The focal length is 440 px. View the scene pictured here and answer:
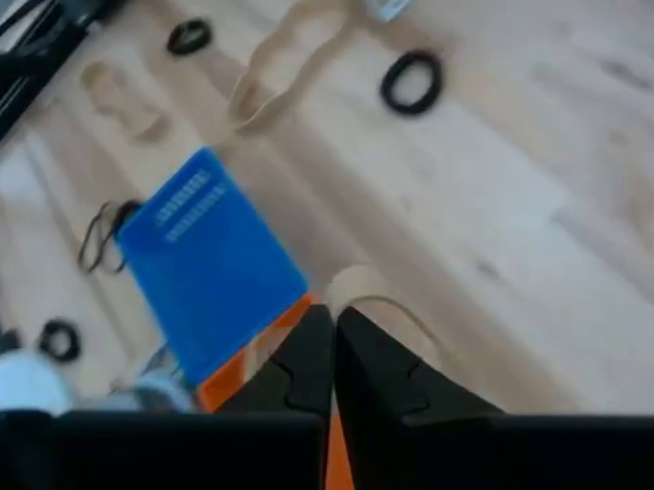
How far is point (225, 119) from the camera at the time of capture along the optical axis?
1.397 ft

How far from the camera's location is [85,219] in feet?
1.52

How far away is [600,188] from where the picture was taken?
0.31m

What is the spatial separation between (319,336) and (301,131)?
1.087ft

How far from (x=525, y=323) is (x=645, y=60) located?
19.3 cm

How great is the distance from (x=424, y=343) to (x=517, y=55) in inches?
8.85

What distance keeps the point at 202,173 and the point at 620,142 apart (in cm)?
30.4

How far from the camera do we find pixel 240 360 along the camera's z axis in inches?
12.21

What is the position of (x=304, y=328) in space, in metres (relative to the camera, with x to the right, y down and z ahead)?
(-0.005, 0.017, 0.088)

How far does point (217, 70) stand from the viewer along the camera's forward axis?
0.44 metres

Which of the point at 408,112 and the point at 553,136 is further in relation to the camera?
the point at 408,112

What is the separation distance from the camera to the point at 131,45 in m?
0.49

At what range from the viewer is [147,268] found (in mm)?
363

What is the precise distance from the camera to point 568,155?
316 millimetres

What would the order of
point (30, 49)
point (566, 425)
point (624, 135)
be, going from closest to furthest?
point (566, 425) < point (624, 135) < point (30, 49)

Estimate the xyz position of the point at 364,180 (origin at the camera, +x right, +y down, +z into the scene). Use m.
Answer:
(0.030, -0.052, 0.364)

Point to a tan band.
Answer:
(378, 302)

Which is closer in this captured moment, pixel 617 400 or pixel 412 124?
pixel 617 400
